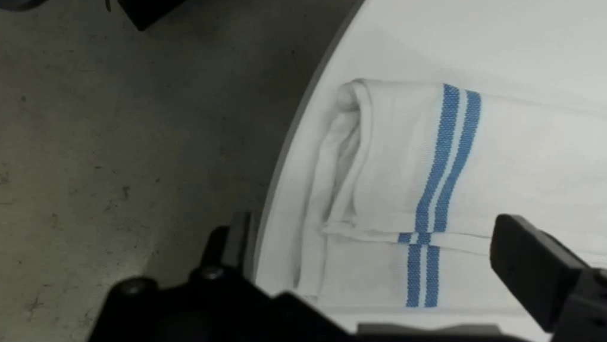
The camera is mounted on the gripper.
- farther item, the folded white towel at (484,179) vs the point at (163,64): point at (163,64)
- the point at (199,93) distance from lens (centimeters): 95.8
- the point at (225,83) depth estimate (centimeters): 96.5
- the folded white towel at (484,179) to the point at (163,64) straight line (centimeters): 78.3
- sensor-to-point at (379,279) distance (centimeters): 32.2
- the point at (199,93) to the point at (520,226) dist (centimeters): 88.5
